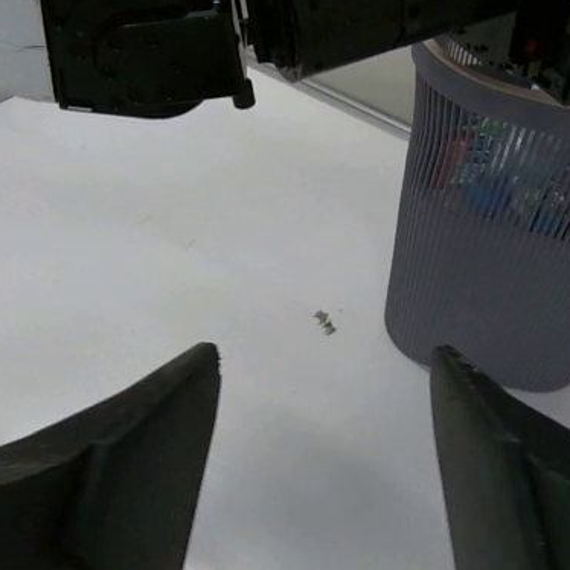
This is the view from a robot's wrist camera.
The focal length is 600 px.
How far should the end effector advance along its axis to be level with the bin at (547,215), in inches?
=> 7.6
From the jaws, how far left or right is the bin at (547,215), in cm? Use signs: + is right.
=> 13.1
